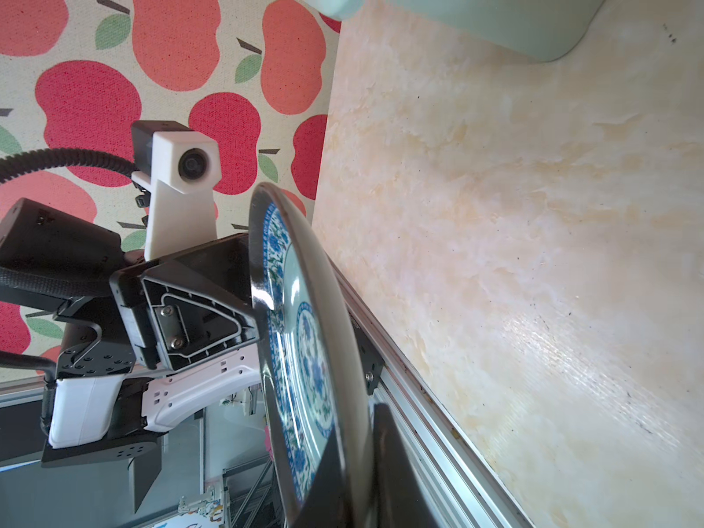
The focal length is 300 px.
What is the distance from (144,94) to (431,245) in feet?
1.789

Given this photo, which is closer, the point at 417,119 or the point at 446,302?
the point at 446,302

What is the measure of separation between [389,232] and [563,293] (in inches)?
9.41

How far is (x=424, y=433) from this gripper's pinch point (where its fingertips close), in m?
0.335

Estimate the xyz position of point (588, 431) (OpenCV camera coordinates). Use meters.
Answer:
(0.176, 0.117, 0.218)

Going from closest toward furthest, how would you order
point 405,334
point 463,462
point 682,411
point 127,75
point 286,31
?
point 682,411, point 463,462, point 405,334, point 127,75, point 286,31

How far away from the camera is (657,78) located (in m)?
0.171

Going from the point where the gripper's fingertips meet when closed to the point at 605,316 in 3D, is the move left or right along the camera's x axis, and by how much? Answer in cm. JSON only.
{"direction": "right", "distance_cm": 17.6}

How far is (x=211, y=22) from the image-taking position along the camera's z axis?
509 millimetres

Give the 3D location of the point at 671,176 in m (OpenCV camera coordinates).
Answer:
(0.193, -0.050, 0.168)

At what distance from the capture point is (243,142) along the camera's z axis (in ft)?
2.015

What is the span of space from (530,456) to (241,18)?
726 millimetres

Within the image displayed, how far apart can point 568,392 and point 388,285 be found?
0.246 meters

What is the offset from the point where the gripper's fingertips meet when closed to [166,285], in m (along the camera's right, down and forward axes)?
(-0.112, -0.035, 0.084)

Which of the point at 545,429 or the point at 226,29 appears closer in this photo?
the point at 545,429

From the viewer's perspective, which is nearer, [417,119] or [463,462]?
[463,462]

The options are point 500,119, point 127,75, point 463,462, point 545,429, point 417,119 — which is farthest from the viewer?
point 127,75

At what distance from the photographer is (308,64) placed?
604 millimetres

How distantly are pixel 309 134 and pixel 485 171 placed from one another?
484 mm

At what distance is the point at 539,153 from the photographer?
235mm

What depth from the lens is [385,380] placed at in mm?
452

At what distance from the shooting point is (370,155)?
1.521 ft

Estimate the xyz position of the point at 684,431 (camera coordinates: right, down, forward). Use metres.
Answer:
(0.199, 0.094, 0.173)

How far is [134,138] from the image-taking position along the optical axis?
0.623ft

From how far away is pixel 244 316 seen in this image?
18.1 cm

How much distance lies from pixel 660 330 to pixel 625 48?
0.569 ft

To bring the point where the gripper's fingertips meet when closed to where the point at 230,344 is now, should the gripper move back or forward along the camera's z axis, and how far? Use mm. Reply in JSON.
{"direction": "forward", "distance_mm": 98}
